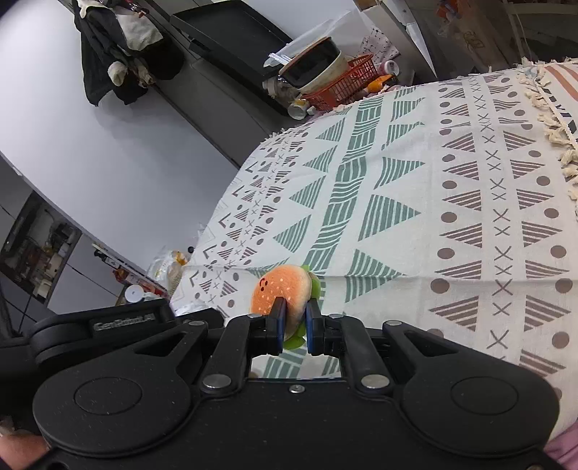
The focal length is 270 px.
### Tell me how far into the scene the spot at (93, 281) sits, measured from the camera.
77.4 inches.

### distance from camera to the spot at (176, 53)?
40.3 inches.

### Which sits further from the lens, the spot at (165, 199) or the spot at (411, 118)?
The spot at (165, 199).

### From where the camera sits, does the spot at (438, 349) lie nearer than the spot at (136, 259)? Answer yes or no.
Yes.

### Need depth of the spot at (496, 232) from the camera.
8.4 inches.

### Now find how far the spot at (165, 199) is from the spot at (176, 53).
32.4 inches.

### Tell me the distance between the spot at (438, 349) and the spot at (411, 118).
16.4 inches.

